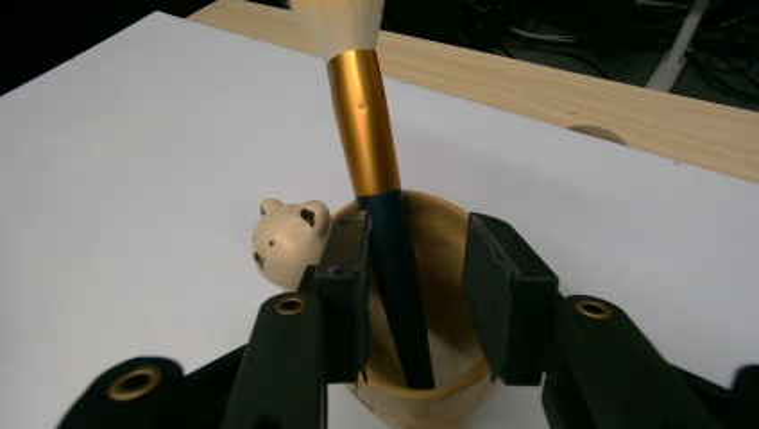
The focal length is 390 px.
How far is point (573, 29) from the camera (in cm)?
149.2
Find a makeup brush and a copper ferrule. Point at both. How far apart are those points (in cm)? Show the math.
Makeup brush: at (339, 22), depth ≈ 9.9 cm
Copper ferrule: at (358, 102), depth ≈ 10.5 cm
Difference in the image plane ≈ 2.0 cm
Depth difference = 10.5 − 9.9 = 0.6 cm
Straight-line distance = √(difference in the image plane² + depth difference²) = √(2.0² + 0.6²) = 2.1 cm
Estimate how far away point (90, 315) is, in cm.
23.2
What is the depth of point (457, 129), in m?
0.275
